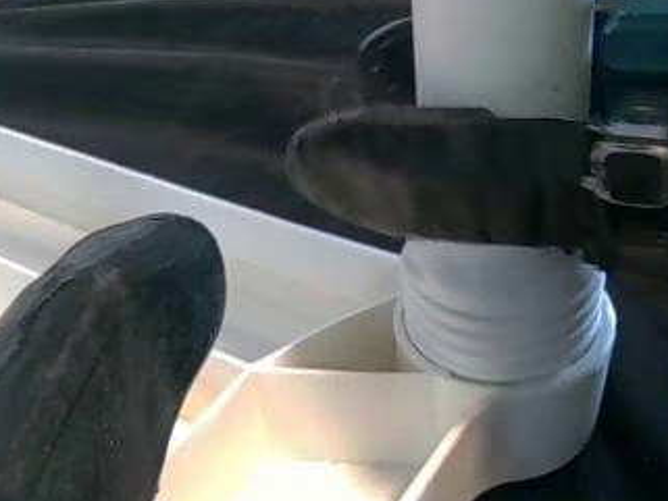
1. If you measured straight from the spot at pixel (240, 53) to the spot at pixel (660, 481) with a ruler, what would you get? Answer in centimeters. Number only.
28.7
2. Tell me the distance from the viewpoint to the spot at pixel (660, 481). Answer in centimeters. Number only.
19.8
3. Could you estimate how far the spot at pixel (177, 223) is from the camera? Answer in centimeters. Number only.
9.2
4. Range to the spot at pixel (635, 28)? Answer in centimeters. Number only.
14.6
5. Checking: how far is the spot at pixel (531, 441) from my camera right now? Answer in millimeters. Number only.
198
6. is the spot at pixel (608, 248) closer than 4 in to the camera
No.
